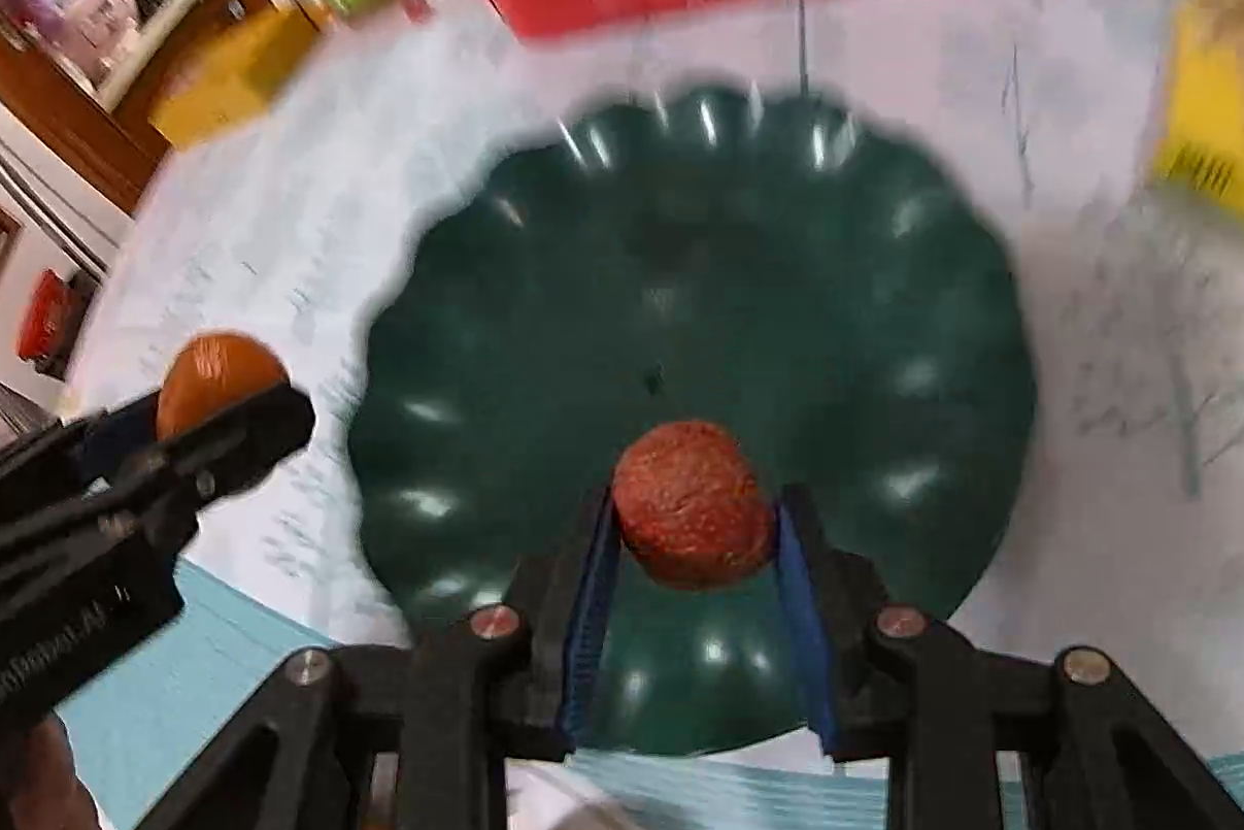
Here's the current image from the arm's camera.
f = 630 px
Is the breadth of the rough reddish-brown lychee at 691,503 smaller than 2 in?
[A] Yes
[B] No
[A] Yes
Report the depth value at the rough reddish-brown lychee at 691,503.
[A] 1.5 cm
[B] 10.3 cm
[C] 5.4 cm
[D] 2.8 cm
[B] 10.3 cm
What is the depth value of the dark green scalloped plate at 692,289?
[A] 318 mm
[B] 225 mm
[B] 225 mm
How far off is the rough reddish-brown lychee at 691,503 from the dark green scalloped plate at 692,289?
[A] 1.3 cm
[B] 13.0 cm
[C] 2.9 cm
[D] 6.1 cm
[B] 13.0 cm
